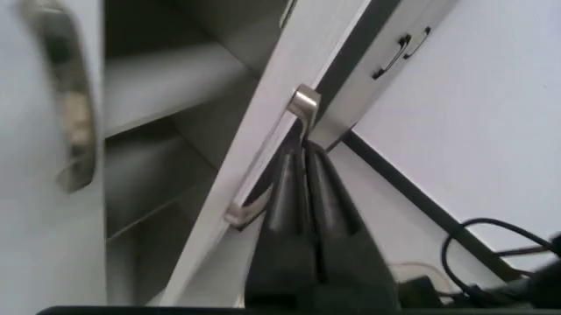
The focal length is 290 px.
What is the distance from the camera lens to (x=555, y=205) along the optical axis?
3.486ft

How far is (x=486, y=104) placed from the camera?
102.4cm

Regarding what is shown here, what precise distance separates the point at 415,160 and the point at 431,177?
3.80 inches

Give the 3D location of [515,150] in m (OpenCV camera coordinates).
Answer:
(0.883, -0.037, 1.052)

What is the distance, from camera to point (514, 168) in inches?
42.67

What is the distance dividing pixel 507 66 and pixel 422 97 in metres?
0.274

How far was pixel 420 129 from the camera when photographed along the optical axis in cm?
117.2

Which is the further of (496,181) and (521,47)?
(496,181)

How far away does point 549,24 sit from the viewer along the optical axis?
0.856 metres

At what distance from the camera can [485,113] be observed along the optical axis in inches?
40.93

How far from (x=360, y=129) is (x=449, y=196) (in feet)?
1.523

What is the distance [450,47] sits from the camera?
992 millimetres

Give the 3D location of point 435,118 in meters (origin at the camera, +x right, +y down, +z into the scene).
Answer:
(0.619, -0.168, 1.126)

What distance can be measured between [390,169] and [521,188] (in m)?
0.491

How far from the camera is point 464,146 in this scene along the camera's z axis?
3.700 feet

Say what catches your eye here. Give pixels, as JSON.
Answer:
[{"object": "shelf", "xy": [166, 83]}, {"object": "handle", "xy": [251, 213]}]

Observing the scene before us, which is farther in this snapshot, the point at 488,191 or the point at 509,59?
the point at 488,191
